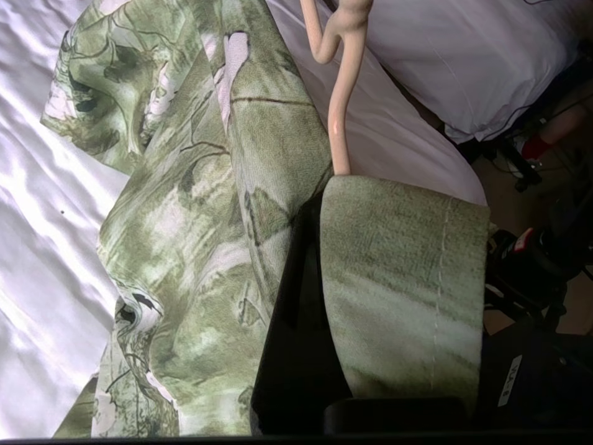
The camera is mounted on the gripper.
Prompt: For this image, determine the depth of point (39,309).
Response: 35.8 centimeters, roughly.

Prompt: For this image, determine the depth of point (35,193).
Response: 40.0 centimeters, roughly.

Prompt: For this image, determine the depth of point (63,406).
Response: 33.5 centimeters, roughly.

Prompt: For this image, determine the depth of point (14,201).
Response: 39.0 centimeters, roughly.

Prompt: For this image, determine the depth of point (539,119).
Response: 130.6 centimeters, roughly.

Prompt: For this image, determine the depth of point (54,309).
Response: 36.3 centimeters, roughly.

